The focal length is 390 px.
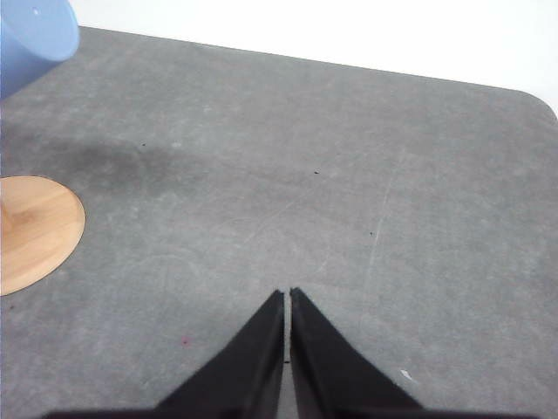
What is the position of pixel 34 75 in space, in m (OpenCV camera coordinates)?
(-0.154, -0.081, 0.241)

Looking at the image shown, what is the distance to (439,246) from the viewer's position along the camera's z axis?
0.443 metres

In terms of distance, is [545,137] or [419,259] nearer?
[419,259]

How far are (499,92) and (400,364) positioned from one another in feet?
1.786

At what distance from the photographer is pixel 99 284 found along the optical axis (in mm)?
375

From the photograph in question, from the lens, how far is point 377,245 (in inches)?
17.17

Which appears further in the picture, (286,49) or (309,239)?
(286,49)

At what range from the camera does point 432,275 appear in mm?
416

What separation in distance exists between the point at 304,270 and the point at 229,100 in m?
0.313

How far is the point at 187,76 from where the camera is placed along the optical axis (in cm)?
62.9

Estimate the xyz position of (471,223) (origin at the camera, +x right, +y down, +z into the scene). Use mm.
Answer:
(219, 17, 471)

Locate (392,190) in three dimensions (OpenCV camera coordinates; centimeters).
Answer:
(13.4, -2.2, 49.7)

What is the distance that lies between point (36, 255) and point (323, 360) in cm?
38.2

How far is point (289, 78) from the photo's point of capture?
25.69 inches

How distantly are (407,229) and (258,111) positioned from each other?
279 mm

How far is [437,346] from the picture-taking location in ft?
1.195

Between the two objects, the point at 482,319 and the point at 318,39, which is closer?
the point at 482,319

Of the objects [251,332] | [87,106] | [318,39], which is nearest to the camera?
[251,332]

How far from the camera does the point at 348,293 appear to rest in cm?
39.3

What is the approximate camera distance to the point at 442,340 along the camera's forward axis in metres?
0.369

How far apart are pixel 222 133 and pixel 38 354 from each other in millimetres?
333

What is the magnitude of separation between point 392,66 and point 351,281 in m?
0.444

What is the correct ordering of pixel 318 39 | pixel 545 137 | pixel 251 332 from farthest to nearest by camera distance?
pixel 318 39, pixel 545 137, pixel 251 332
